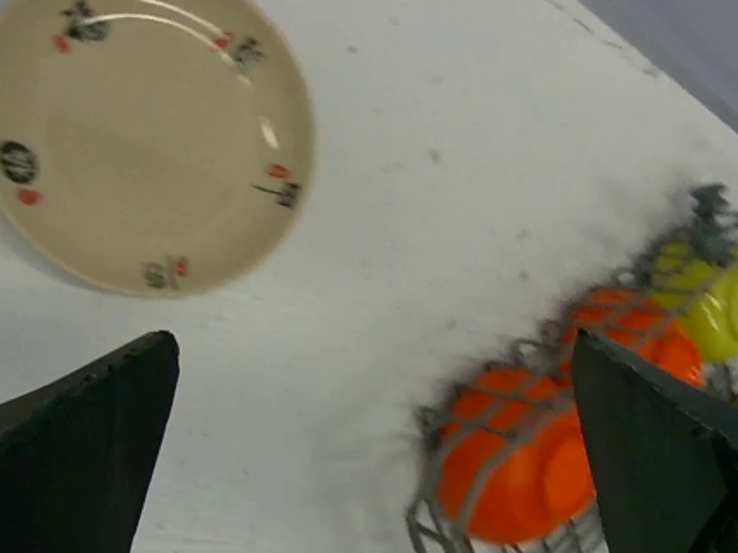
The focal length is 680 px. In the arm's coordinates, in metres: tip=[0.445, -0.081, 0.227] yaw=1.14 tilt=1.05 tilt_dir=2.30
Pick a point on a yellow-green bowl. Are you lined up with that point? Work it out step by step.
Yellow-green bowl: pixel (726, 317)
Spot straight below the gripper: (130, 346)
Error right in the picture: about 0.408 m
Error up in the picture: about 0.015 m
Picture right, in the arm's axes = (cos(yaw), sin(yaw)) = (cos(1.14), sin(1.14)) = (0.418, 0.909)
Picture up, in the arm's axes = (-sin(yaw), cos(yaw)) = (-0.909, 0.418)
Move = error right * picture right + error up * picture up = 0.408 * (0.418, 0.909) + 0.015 * (-0.909, 0.418) = (0.157, 0.377) m
Target = tip + move = (0.445, -0.081) + (0.157, 0.377) = (0.602, 0.296) m
Length of the move = sqrt(0.157^2 + 0.377^2) = 0.408 m
Lined up (within 0.02 m)? 0.408 >= 0.02, so no
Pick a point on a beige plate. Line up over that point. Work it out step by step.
Beige plate: pixel (142, 114)
Spot straight below the gripper: (130, 346)
Error right in the picture: about -0.001 m
Error up in the picture: about 0.107 m
Picture right, in the arm's axes = (cos(yaw), sin(yaw)) = (cos(1.14), sin(1.14)) = (0.418, 0.909)
Picture up, in the arm's axes = (-sin(yaw), cos(yaw)) = (-0.909, 0.418)
Move = error right * picture right + error up * picture up = -0.001 * (0.418, 0.909) + 0.107 * (-0.909, 0.418) = (-0.098, 0.044) m
Target = tip + move = (0.445, -0.081) + (-0.098, 0.044) = (0.347, -0.037) m
Length of the move = sqrt((-0.098)^2 + 0.044^2) = 0.107 m
Already lined up (within 0.02 m)? 0.107 >= 0.02, so no
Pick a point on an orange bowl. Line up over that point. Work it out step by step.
Orange bowl: pixel (538, 484)
Spot straight below the gripper: (130, 346)
Error right in the picture: about 0.207 m
Error up in the picture: about -0.080 m
Picture right, in the arm's axes = (cos(yaw), sin(yaw)) = (cos(1.14), sin(1.14)) = (0.418, 0.909)
Picture up, in the arm's axes = (-sin(yaw), cos(yaw)) = (-0.909, 0.418)
Move = error right * picture right + error up * picture up = 0.207 * (0.418, 0.909) + (-0.080) * (-0.909, 0.418) = (0.159, 0.155) m
Target = tip + move = (0.445, -0.081) + (0.159, 0.155) = (0.604, 0.074) m
Length of the move = sqrt(0.159^2 + 0.155^2) = 0.222 m
Already lined up (within 0.02 m)? 0.222 >= 0.02, so no
